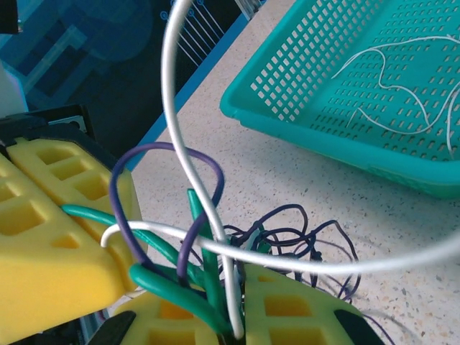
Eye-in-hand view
the teal basket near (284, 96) distance (gripper tips): 30.2 centimetres
